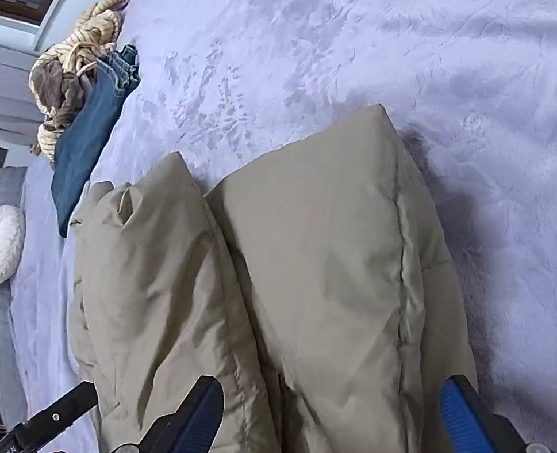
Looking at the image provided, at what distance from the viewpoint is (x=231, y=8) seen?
1.373 feet

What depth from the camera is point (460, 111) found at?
17.5 centimetres

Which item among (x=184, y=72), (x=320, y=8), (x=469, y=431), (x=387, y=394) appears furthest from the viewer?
(x=184, y=72)

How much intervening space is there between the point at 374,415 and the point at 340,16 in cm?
30.8

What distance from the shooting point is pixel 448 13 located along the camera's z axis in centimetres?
19.3

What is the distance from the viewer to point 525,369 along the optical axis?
12.1 centimetres

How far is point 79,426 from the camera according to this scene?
0.56m

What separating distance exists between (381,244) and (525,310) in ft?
0.28

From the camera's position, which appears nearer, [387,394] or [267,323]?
[387,394]

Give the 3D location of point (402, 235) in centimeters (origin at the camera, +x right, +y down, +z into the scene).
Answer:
(4.2, 0.2, 11.4)

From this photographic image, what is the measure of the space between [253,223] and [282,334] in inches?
1.96

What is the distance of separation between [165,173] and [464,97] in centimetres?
16.7

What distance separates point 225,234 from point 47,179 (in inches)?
47.49

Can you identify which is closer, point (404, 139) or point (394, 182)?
point (394, 182)

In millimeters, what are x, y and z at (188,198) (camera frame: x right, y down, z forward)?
(-43, -14, 165)

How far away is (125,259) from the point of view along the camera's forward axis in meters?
0.15

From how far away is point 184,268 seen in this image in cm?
15.3

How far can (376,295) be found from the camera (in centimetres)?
10.8

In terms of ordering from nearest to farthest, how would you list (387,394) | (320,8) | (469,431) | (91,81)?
1. (469,431)
2. (387,394)
3. (320,8)
4. (91,81)

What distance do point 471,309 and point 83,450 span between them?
0.77 meters

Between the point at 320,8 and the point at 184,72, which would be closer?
the point at 320,8

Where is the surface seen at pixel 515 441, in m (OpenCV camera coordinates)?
(0.055, 0.049, 0.057)

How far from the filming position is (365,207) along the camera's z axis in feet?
0.39
